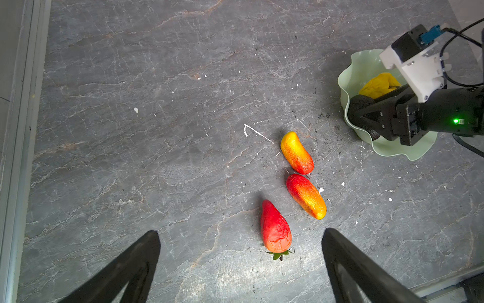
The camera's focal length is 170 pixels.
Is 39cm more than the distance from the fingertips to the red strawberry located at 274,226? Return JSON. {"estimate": true}
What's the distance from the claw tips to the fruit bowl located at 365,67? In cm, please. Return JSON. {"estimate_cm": 44.8}
